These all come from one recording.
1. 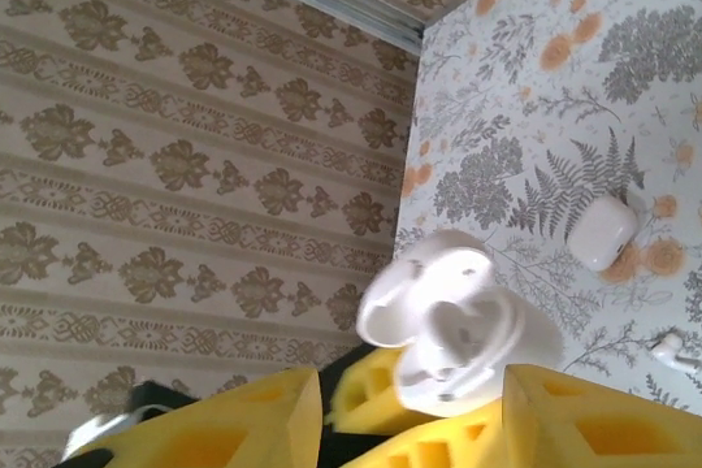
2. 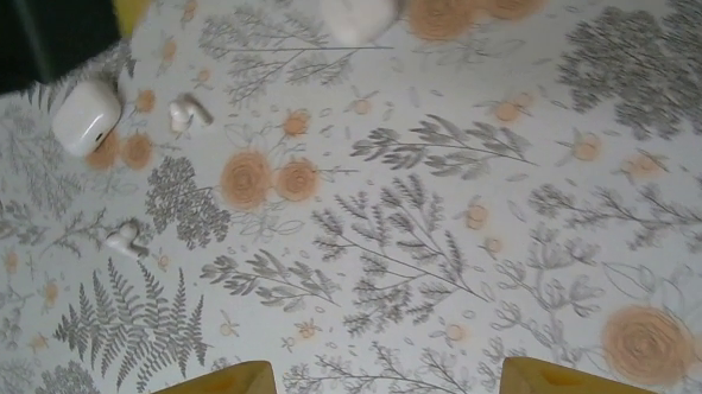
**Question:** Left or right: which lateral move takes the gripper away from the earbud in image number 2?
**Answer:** right

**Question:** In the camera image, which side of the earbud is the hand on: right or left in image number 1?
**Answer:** left

